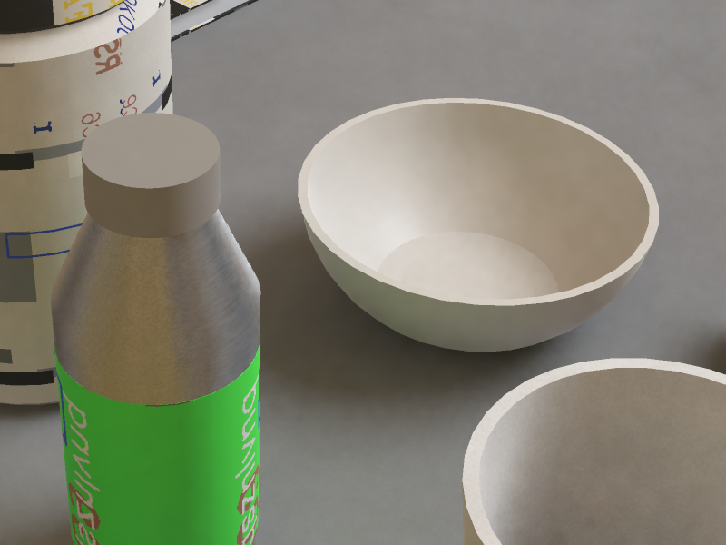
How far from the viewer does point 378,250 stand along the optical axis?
1.729 feet

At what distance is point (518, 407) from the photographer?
0.311 meters

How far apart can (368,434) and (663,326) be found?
111 millimetres

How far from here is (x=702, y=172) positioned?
587 mm

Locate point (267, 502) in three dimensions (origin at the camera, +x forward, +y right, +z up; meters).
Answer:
(0.442, -0.027, -0.064)

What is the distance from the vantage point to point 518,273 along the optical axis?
1.722 feet

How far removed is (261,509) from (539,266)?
0.141 metres

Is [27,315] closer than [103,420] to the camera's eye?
No

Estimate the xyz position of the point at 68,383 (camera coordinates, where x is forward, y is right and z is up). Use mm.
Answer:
(366, -68, -26)

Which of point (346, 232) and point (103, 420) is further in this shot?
point (346, 232)

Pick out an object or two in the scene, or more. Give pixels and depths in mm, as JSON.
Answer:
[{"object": "bottle", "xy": [158, 345], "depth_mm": 348}]

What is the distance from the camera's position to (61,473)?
447 millimetres

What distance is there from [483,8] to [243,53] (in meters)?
0.111

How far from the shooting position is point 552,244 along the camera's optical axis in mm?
531

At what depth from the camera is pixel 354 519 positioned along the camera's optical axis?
439 mm

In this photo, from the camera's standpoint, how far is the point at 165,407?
358 millimetres

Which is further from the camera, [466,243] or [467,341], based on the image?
[466,243]

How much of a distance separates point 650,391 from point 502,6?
0.385m
